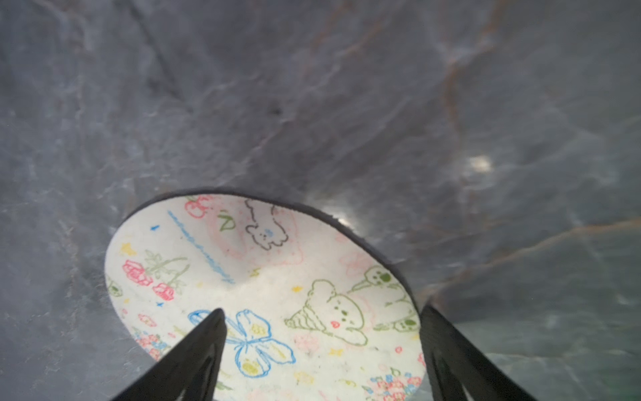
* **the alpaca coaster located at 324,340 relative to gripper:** Right by 0 cm / down by 2 cm / forward by 1 cm.
